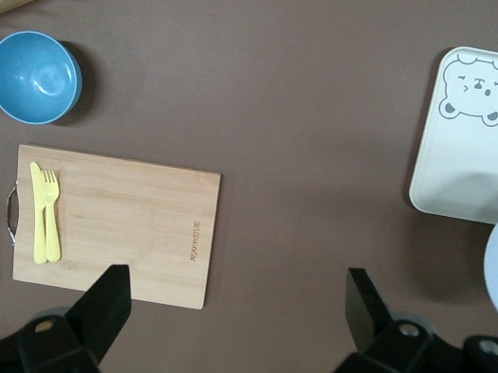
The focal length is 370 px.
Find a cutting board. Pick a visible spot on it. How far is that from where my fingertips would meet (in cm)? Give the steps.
Where the fingertips would meet: at (238, 288), depth ≈ 16.4 cm
Cutting board: at (141, 216), depth ≈ 60.1 cm
Forward = object depth − fingertip depth = 60.1 − 16.4 = 43.7 cm
Right of the fingertips ≈ -18.6 cm
Down from the fingertips ≈ 4.7 cm
Total distance = √(forward² + right² + down²) = √(43.7² + (-18.6)² + 4.7²) = 47.7 cm
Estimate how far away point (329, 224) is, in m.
0.611
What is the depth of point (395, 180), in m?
0.599
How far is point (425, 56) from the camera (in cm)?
57.0
